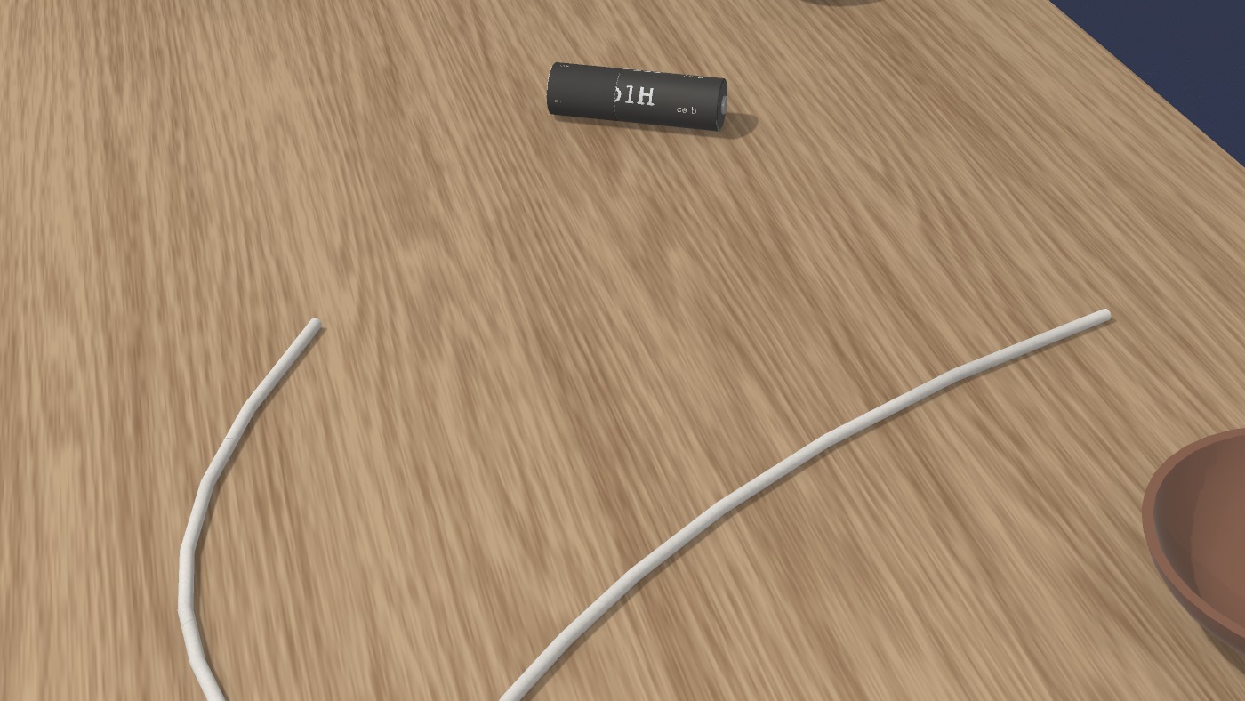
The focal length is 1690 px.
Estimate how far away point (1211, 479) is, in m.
0.474
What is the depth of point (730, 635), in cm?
45.1
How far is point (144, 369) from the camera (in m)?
0.554
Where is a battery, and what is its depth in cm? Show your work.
Location: (637, 96)
Endpoints: (547, 87), (726, 105)
Span in pixels = √((726 − 547)² + (105 − 87)²) = 180 px
True span ≈ 7.3 cm
Distance from the camera = focal length × true span ÷ span in pixels = 1690 × 7.3 ÷ 180 = 68.5 cm
